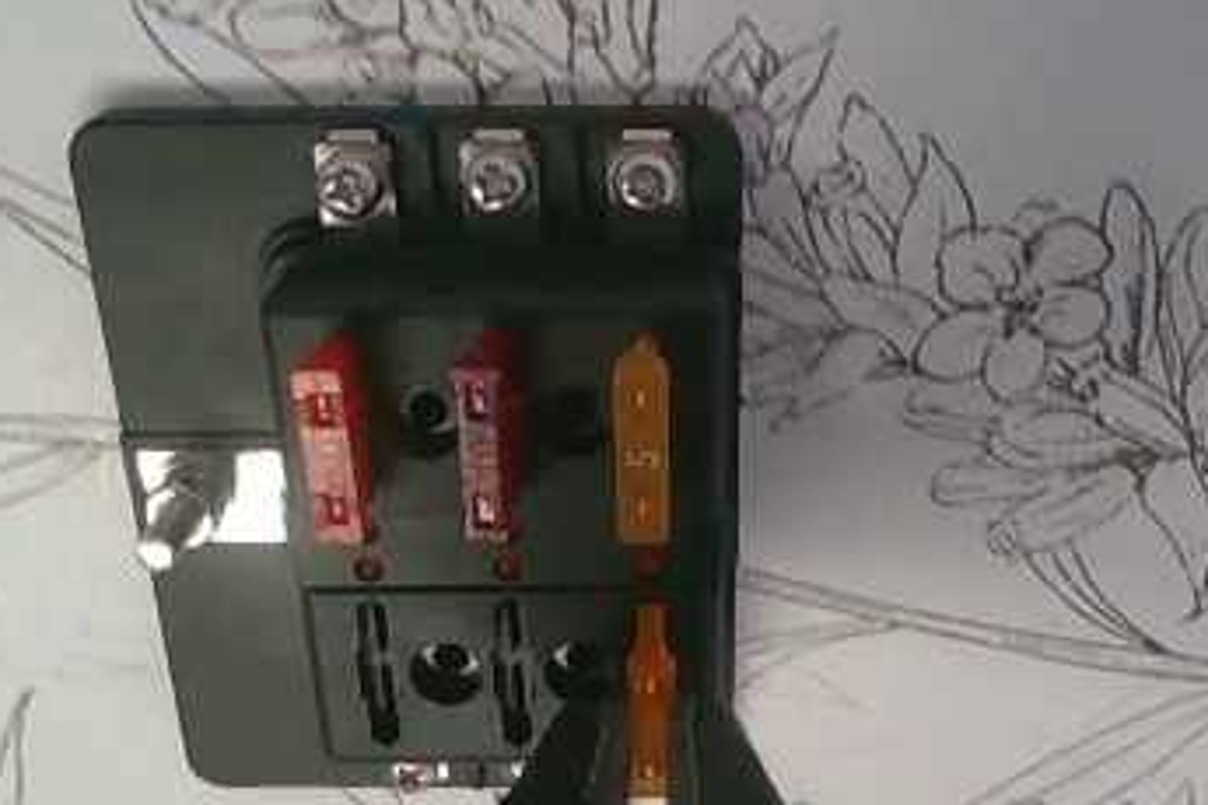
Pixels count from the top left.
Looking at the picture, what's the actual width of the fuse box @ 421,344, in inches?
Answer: 2.7 inches
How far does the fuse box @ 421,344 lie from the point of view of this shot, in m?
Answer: 0.136 meters
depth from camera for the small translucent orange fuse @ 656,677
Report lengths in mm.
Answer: 148 millimeters
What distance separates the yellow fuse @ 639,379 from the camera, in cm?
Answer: 13.4 centimeters
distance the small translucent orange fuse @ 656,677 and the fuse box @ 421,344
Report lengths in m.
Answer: 0.043 meters
